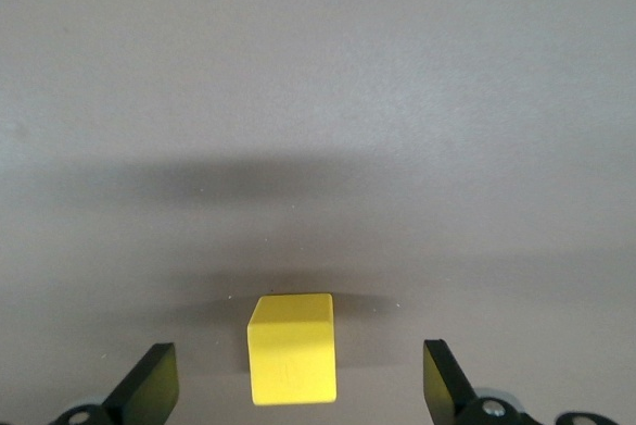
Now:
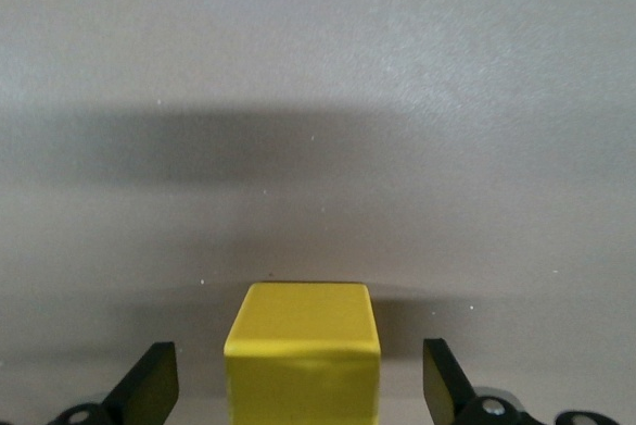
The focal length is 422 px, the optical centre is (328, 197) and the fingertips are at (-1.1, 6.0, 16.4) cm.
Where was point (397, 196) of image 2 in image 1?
[371, 224]
